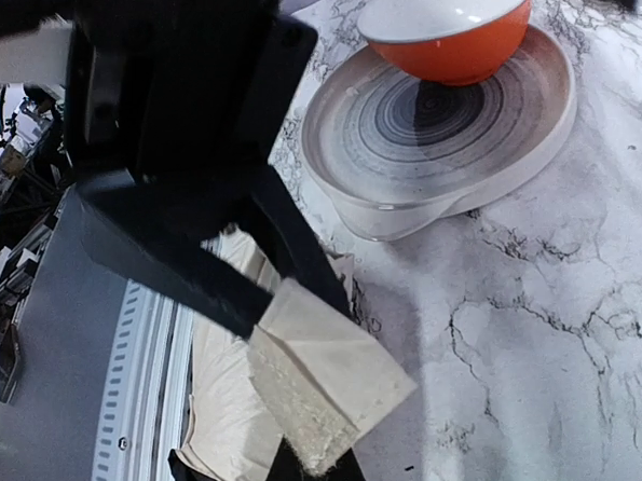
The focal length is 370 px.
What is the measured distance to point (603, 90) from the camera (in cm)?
17.1

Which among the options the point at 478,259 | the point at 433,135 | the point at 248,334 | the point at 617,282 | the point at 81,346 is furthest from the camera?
the point at 81,346

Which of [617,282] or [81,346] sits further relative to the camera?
[81,346]

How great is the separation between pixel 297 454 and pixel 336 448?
11 millimetres

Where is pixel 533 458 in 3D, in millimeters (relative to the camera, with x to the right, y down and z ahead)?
(83, 84, 111)

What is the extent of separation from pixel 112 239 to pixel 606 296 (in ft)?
0.597

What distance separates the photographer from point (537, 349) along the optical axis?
0.436 ft

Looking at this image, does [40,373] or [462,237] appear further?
[40,373]

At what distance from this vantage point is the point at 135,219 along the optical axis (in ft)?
0.289

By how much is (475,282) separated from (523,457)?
8.2 cm

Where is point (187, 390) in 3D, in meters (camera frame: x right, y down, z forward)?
(-0.086, 0.098, 0.218)

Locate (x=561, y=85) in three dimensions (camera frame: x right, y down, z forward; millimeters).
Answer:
(137, -87, 168)

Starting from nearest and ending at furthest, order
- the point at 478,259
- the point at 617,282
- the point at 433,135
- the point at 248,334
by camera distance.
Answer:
1. the point at 248,334
2. the point at 617,282
3. the point at 478,259
4. the point at 433,135

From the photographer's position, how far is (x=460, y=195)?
159mm

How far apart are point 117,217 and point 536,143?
192 mm

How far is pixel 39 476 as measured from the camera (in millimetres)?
250

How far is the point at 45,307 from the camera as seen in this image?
42.7 centimetres

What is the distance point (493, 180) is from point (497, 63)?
91mm

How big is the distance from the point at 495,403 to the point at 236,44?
15.9 cm

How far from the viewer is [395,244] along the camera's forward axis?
0.648 feet

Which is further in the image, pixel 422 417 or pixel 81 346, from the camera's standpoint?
pixel 81 346

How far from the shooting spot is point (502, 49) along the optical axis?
177mm

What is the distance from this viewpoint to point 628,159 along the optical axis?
146mm
